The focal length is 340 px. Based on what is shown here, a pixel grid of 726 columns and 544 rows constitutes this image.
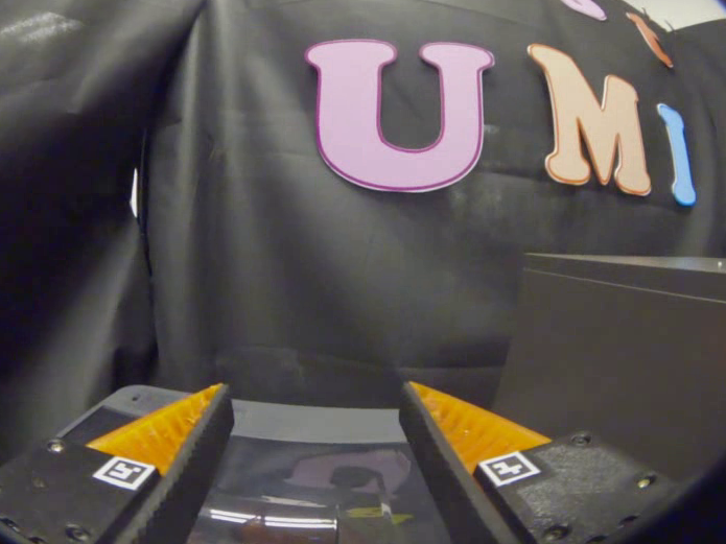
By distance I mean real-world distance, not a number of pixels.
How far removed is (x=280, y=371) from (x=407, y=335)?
0.616ft

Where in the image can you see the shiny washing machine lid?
[296,528]

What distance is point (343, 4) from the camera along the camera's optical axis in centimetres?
38.1

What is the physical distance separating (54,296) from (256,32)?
0.516m

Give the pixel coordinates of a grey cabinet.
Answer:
(651, 350)

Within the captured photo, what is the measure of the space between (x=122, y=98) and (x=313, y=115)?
0.261 meters

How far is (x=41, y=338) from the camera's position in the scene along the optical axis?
0.845 ft

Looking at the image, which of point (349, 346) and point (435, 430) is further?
point (349, 346)

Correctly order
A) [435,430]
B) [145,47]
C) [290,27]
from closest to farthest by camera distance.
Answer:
[435,430]
[145,47]
[290,27]

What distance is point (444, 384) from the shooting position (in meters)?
0.476

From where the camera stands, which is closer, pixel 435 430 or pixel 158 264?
pixel 435 430

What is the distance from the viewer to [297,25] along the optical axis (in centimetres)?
38.7

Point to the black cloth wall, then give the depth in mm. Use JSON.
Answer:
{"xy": [296, 277], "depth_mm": 444}

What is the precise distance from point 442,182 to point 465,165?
1.77 inches

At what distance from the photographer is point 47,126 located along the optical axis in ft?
0.643

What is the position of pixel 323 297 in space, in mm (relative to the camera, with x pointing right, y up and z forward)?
(-52, -38, 449)

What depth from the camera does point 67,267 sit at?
0.980 feet

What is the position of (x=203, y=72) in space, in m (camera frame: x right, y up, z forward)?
(-0.227, 0.334, 0.379)

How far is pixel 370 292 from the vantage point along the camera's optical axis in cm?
44.8

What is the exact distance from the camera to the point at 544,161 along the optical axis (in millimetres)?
450
